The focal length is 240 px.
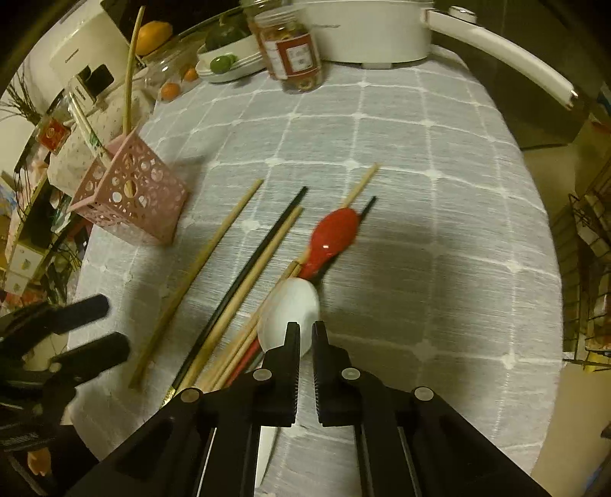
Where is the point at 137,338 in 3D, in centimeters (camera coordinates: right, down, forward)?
(-16.6, 6.7, 17.9)

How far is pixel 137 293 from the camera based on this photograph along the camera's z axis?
0.195 metres

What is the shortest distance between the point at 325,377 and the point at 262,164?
0.194 meters

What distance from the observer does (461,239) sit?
0.145 meters

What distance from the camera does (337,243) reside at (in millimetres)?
158

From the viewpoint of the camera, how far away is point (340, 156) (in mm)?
190

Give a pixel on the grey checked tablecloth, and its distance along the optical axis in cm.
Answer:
(420, 190), 16.4 cm

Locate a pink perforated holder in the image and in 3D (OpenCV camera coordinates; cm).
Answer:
(129, 199), at (-14.5, -5.7, 14.5)

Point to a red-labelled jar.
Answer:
(294, 53)

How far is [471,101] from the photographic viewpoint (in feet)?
0.584

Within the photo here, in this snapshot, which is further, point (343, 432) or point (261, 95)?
point (261, 95)

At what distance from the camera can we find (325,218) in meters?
0.165

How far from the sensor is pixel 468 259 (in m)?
0.140

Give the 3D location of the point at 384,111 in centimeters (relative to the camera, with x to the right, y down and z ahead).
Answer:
(8.1, -16.6, 19.7)

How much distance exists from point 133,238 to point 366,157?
23.7 cm

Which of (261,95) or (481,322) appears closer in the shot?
(481,322)

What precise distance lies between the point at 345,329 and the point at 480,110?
0.290 metres

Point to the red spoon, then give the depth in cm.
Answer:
(332, 237), 15.8 cm

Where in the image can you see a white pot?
(366,30)

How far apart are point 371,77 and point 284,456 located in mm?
398

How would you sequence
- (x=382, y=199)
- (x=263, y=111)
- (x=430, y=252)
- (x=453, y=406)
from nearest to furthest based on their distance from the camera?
(x=453, y=406) → (x=430, y=252) → (x=382, y=199) → (x=263, y=111)

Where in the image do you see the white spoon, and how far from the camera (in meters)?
(290, 310), 0.144 meters

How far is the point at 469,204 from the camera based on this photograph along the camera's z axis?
0.494 feet
